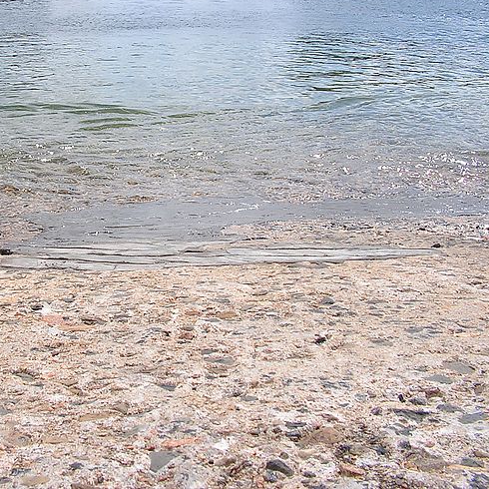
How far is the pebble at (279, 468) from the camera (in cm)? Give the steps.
Edge pixels: (266, 463), (293, 471)
True span ≈ 5.0 cm
Span in pixels = √((293 - 266)² + (471 - 463)²) = 28 px
Focal length ≈ 740 px
Depth = focal length × true span / span in pixels = 740 × 5.0 / 28 = 132.1 cm
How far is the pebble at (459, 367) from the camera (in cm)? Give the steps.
Edge pixels: (444, 361), (474, 371)
True span ≈ 7.1 cm
Span in pixels = √((474 - 444)² + (371 - 361)²) = 32 px
Depth = focal length × true span / span in pixels = 740 × 7.1 / 32 = 164.2 cm
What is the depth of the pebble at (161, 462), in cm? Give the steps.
Edge pixels: (149, 469), (174, 453)
True span ≈ 5.4 cm
Span in pixels = √((174 - 149)² + (469 - 453)²) = 30 px
Depth = focal length × true span / span in pixels = 740 × 5.4 / 30 = 133.2 cm
